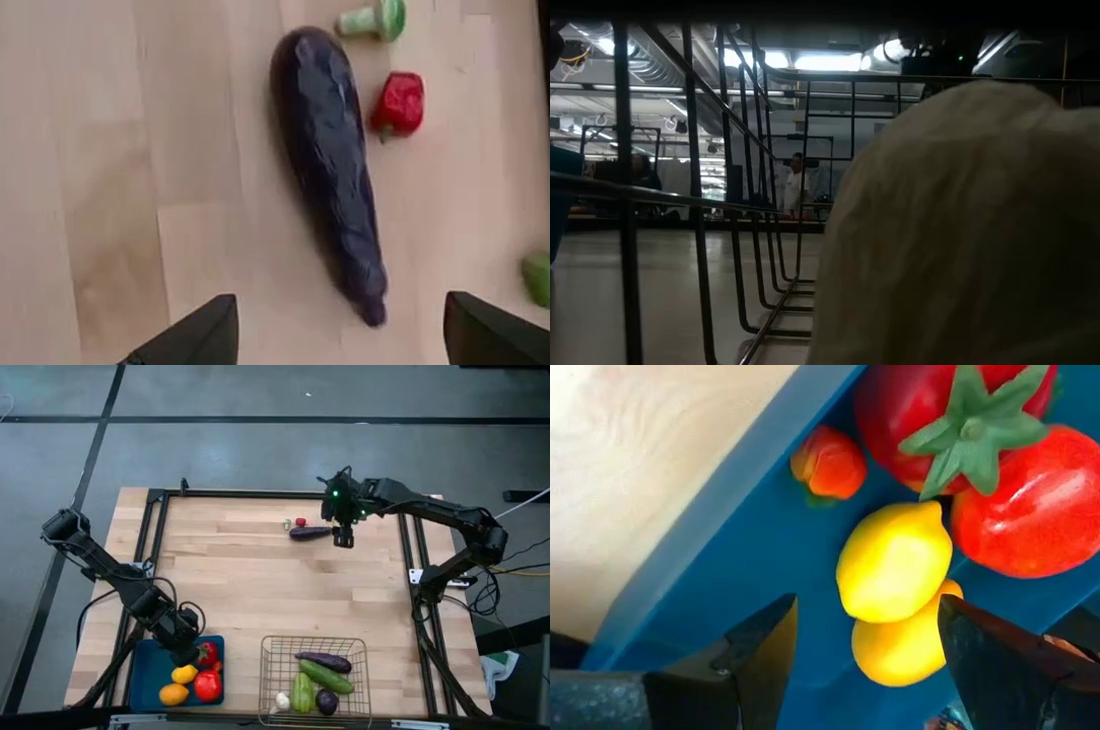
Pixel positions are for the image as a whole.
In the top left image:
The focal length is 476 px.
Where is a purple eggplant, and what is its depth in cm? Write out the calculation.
Location: (331, 167)
Edge pixels: (299, 28), (369, 326)
Size in the image = √((369 − 299)² + (326 − 28)²) = 306 px
Actual size ≈ 16.2 cm
Distance = focal length × actual size / size in the image = 476 × 16.2 / 306 = 25.2 cm
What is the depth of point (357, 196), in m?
0.240
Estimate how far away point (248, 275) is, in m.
0.264
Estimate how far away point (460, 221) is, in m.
0.285
